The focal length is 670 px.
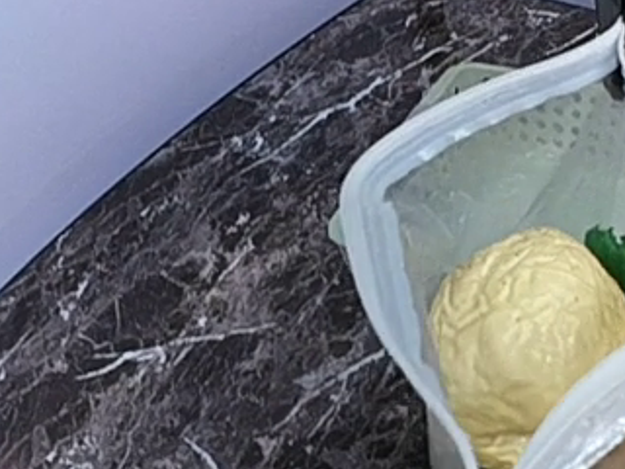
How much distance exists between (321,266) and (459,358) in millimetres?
344

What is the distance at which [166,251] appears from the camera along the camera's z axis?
1.899 ft

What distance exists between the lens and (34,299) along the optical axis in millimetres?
585

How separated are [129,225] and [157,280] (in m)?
0.090

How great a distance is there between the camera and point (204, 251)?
1.849ft

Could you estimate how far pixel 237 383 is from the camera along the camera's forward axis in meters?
0.459

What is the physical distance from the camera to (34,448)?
1.533ft

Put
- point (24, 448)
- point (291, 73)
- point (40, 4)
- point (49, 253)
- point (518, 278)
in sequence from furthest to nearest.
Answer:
point (291, 73), point (49, 253), point (40, 4), point (24, 448), point (518, 278)

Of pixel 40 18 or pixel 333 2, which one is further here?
pixel 333 2

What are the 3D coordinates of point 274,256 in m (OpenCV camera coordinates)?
(-0.030, 0.018, 0.537)

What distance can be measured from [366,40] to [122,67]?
274 mm

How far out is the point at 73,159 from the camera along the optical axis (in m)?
0.658

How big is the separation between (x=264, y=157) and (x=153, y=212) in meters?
0.116

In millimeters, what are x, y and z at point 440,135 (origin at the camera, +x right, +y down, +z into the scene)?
(34, -27, 175)

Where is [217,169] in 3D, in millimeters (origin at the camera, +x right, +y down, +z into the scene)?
(-92, -63, 643)

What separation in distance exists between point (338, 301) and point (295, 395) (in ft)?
0.265

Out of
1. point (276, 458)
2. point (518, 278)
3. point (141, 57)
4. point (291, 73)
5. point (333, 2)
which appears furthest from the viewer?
point (333, 2)

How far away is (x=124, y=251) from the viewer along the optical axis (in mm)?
595

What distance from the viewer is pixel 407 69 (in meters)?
0.682

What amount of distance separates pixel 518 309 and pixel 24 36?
56.3cm

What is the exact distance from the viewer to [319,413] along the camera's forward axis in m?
0.424

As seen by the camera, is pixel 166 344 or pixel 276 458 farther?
pixel 166 344

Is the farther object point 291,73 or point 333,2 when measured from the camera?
point 333,2
